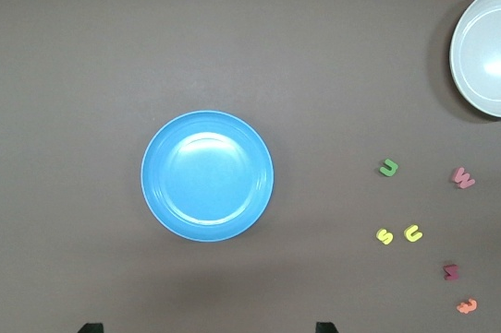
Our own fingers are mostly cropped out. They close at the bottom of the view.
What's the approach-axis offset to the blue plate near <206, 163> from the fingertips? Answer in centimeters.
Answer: 39.5
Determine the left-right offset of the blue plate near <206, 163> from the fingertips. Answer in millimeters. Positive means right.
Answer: -31
